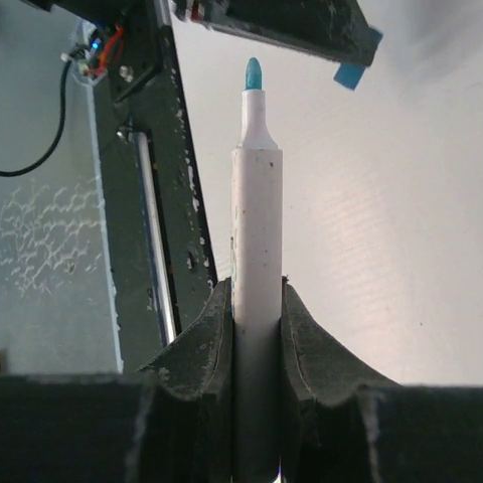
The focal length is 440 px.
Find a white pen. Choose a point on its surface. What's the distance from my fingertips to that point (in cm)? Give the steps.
Where the fingertips would meet: at (258, 291), depth ≈ 14.9 cm
White pen: at (256, 201), depth ≈ 10.0 cm
Ahead = object depth − fingertip depth = 10.0 − 14.9 = -4.9 cm
Right of the fingertips ≈ 0.0 cm
Down from the fingertips ≈ -2.6 cm
Total distance = √(ahead² + right² + down²) = √((-4.9)² + 0.0² + (-2.6)²) = 5.5 cm
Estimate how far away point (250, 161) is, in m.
0.100
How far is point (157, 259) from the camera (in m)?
0.361
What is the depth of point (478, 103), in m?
0.216
